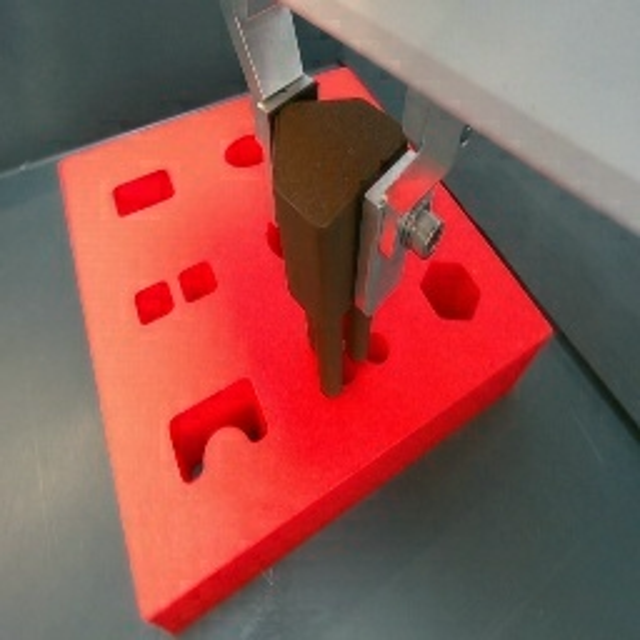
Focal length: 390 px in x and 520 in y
**what is distance between the spot at x=228, y=193 and the spot at x=318, y=311
[cm] Return JSON.**
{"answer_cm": 14.1}

**Find out if the spot at x=636, y=383 is farther than 60 cm from the camera
Return JSON.**
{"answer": false}

**which is deeper the spot at x=621, y=186 or the spot at x=358, y=158
Return JSON.**
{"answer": "spot at x=358, y=158"}

**How far is the spot at x=621, y=186 located from the spot at x=151, y=393? [cm] Return JSON.**
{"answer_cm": 18.5}

